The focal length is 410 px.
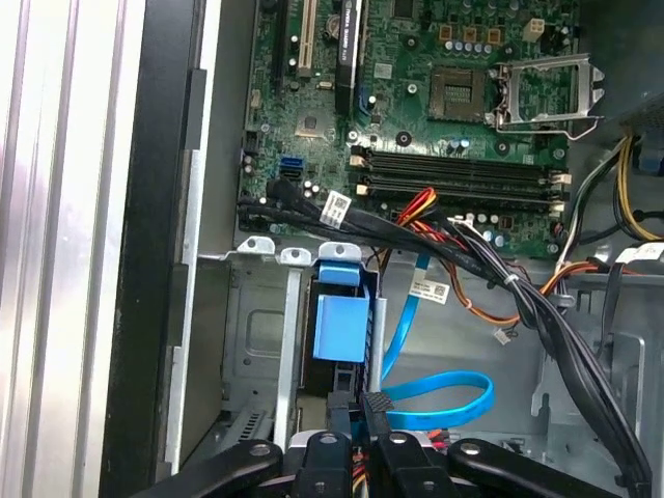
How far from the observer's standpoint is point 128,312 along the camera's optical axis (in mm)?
152

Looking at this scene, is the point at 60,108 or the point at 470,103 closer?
the point at 470,103

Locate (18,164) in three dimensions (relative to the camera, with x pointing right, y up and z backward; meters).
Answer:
(-0.253, 0.073, -0.331)

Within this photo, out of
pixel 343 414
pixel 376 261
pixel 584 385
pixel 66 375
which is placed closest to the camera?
pixel 343 414

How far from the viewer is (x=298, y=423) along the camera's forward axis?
173 millimetres

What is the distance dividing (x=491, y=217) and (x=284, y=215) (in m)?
0.152

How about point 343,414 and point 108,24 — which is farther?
point 108,24

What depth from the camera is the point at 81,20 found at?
0.334 meters

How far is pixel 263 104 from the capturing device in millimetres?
312

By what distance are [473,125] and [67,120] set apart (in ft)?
1.063

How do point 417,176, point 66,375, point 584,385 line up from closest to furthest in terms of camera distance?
point 584,385
point 417,176
point 66,375

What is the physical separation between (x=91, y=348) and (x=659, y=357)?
381 millimetres

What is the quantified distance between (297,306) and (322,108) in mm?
193

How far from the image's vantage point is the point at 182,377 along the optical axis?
0.159 meters

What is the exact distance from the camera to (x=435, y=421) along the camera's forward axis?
178 mm

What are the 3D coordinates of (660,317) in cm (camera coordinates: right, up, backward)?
(17.2, -3.3, -21.1)

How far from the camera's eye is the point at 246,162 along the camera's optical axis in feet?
0.992

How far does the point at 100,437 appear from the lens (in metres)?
0.327

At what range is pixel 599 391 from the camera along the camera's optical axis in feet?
0.680

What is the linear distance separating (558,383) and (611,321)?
5.5cm

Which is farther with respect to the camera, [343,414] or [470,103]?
[470,103]

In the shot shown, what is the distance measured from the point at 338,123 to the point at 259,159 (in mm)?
65

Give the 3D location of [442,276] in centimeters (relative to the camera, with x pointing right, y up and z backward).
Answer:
(8.9, -1.8, -32.4)
